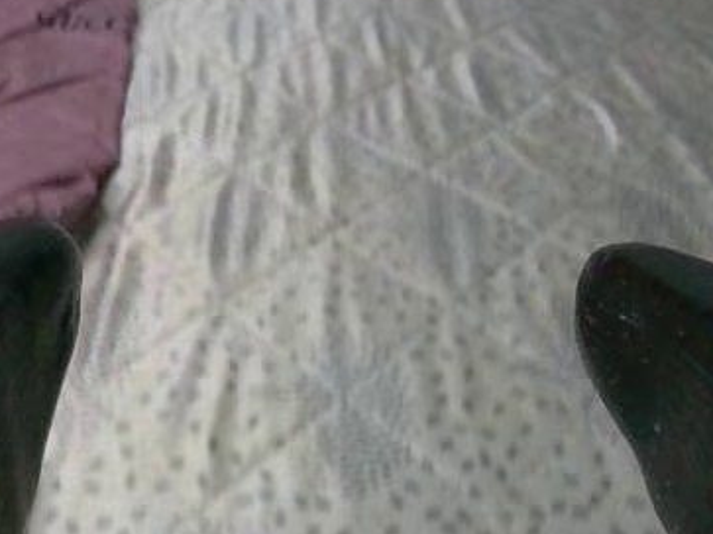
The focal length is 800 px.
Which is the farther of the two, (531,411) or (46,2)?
(46,2)

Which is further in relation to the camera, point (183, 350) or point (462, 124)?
point (462, 124)

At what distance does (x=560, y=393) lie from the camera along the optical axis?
1.525 feet

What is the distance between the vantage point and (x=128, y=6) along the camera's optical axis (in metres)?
0.738

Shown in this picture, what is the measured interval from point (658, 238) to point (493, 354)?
166 mm

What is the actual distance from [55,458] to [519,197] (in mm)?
360

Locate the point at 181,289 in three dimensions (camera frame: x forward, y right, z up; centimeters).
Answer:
(50.1, -11.1, -1.4)

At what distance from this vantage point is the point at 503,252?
21.52 inches

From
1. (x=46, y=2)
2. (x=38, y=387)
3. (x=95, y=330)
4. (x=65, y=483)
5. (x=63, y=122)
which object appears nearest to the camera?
(x=38, y=387)

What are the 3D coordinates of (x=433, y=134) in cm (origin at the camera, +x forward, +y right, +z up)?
(64.2, 6.0, 10.6)

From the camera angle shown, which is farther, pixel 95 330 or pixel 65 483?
pixel 95 330

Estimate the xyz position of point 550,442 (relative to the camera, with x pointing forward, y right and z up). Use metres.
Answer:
(0.440, 0.102, -0.093)

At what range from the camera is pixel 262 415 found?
1.441 feet

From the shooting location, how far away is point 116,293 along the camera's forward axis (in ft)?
1.629

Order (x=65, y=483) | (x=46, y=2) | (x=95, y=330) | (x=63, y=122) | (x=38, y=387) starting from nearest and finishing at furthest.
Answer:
(x=38, y=387), (x=65, y=483), (x=95, y=330), (x=63, y=122), (x=46, y=2)

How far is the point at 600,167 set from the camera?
24.48 inches

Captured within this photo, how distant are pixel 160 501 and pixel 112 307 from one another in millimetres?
139

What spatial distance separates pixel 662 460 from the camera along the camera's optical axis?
89 millimetres

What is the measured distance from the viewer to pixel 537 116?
0.667 m

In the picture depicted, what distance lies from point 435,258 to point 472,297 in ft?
0.131

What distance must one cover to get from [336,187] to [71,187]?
0.615ft

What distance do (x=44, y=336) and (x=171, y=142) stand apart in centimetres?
54.8

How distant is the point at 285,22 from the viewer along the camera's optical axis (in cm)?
76.1
